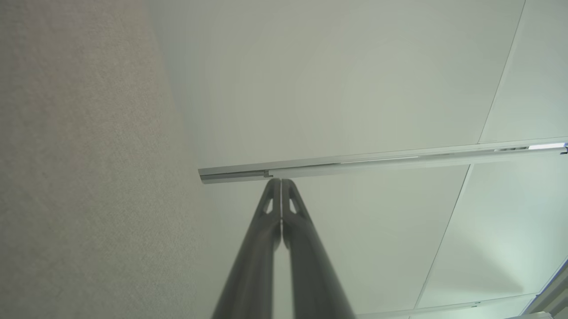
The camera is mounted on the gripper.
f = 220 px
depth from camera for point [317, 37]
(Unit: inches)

22.7 inches.

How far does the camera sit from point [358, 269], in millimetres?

1060 millimetres.

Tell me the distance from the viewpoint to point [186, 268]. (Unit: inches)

12.7 inches.

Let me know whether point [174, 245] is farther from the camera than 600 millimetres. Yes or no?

No.

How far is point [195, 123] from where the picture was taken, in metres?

0.673 metres.

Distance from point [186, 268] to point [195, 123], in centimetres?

47.3 centimetres.

